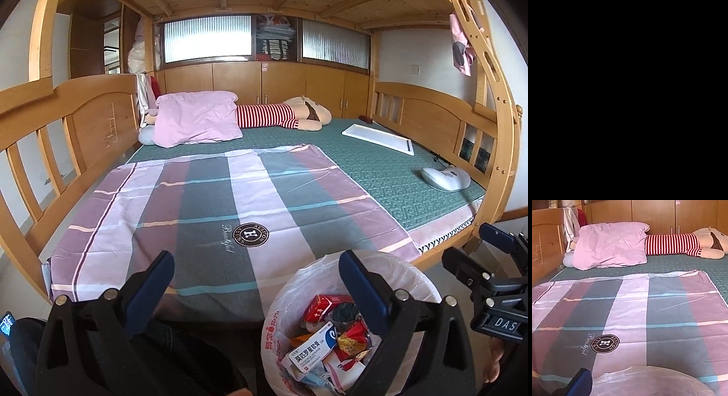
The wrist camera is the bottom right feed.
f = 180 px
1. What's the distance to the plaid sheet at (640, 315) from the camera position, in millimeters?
602 millimeters
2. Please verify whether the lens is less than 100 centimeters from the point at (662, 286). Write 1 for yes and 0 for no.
1
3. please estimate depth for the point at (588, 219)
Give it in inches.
63.9 inches
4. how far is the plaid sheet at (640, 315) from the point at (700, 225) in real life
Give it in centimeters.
127.1 centimeters
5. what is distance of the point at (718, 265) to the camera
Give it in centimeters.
101.3 centimeters
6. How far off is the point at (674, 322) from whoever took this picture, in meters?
0.538 meters
